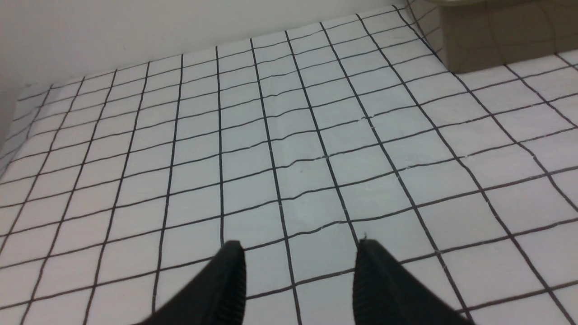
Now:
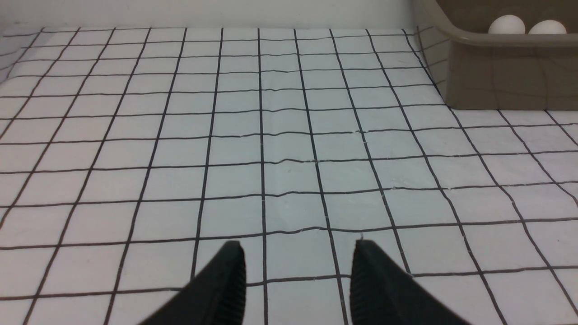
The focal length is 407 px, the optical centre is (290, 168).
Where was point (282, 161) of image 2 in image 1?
[293, 163]
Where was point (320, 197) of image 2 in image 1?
[336, 190]
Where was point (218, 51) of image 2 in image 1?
[216, 70]
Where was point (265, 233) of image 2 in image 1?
[287, 237]
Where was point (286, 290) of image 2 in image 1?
[315, 289]
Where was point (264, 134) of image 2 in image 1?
[272, 140]
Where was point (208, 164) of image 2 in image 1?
[223, 181]
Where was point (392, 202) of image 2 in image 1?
[408, 182]
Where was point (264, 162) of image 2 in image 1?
[276, 168]
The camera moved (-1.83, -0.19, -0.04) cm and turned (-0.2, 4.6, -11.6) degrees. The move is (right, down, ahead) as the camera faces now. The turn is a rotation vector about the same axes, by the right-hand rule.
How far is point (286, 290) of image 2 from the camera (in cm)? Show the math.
Match in image 1: (315, 289)
Lens distortion: small
Without the rotation = (315, 289) rotated by (0.2, -4.6, 11.6) degrees = (258, 287)
Shift in x = 258 - 286 = -28 px
Pixels from centre = 258 - 290 = -32 px
Depth = (focal length * move right - pixels from centre * move ahead) / shift = (407 * (-1.83) - (-32) * (-0.04)) / (-28) = (-744.81 - 1.28) / (-28) = -746.09 / (-28) = 26.6 cm
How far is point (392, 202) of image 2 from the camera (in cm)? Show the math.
Match in image 1: (408, 182)
Lens distortion: small
Without the rotation = (408, 182) rotated by (0.2, -4.6, 11.6) degrees = (369, 200)
Shift in x = 369 - 392 = -23 px
Pixels from centre = 369 - 290 = 79 px
Depth = (focal length * move right - pixels from centre * move ahead) / shift = (407 * (-1.83) - 79 * (-0.04)) / (-23) = (-744.81 - (-3.16)) / (-23) = -741.65 / (-23) = 32.2 cm
